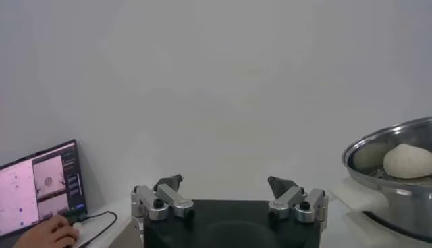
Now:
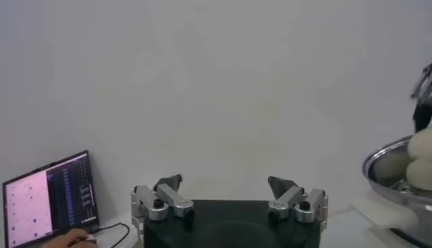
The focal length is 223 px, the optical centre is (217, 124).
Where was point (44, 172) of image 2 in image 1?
[30, 161]
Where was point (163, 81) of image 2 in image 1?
[152, 71]
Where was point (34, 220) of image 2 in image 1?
[20, 209]
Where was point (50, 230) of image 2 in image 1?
[36, 219]
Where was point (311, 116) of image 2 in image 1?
[298, 109]
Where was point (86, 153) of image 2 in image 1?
[74, 143]
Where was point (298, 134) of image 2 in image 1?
[285, 126]
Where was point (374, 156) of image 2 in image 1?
[355, 146]
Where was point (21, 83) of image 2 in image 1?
[5, 69]
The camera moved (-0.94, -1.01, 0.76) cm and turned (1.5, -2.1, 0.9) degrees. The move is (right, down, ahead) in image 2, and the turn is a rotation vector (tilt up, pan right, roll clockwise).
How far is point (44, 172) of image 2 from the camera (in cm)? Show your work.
In image 1: (30, 161)
Lens distortion: small
Corrected for the turn = (30, 161) rotated by (-1.5, 2.1, -0.9) degrees = (43, 169)
Shift in y = 169 - 172 = -3 px, too small to triangulate
Estimated depth ≈ 77.9 cm
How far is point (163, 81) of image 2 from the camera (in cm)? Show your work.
In image 1: (152, 71)
Lens distortion: small
Corrected for the turn = (152, 71) rotated by (-1.5, 2.1, -0.9) degrees = (160, 79)
Shift in x = 160 - 163 = -3 px, too small to triangulate
Estimated depth ≈ 71.0 cm
